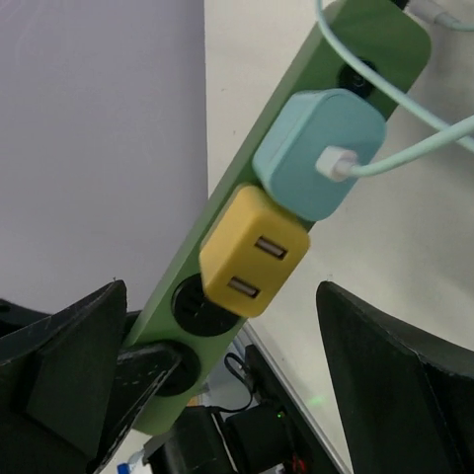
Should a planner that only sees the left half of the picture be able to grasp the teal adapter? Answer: no
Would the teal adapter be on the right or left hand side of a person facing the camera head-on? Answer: left
